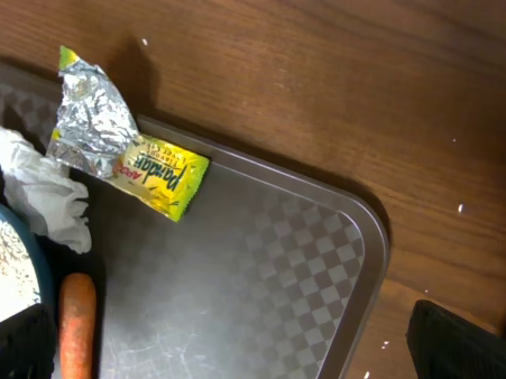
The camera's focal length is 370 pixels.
To put the foil wrapper at [95, 132] at the white tissue at [43, 194], which way in the frame must it move? Answer with up or down. Answer in JSON.
=> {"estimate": "down"}
gripper close to the white tissue at [43, 194]: should it move right or left to back off? Answer in JSON.
=> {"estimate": "right"}
State whether the foil wrapper at [95, 132] appears to the right or left of the fingertips in the image. Answer in JSON.
=> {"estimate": "left"}
